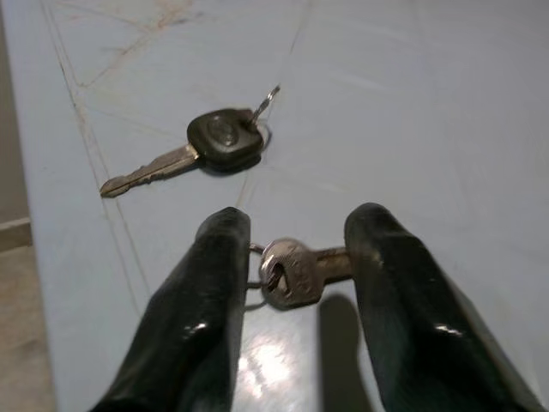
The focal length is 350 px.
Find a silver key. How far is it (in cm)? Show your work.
Location: (296, 270)
Edges: (297, 241), (308, 305)
Apparent span = sqrt((308 - 297)^2 + (305 - 241)^2) = 65 px
Real span: about 2.5 cm
Distance = focal length * real span / apparent span = 350 * 2.5 / 65 = 13.5 cm
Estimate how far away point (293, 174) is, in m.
0.163
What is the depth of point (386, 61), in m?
0.259
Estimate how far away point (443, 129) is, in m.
0.204
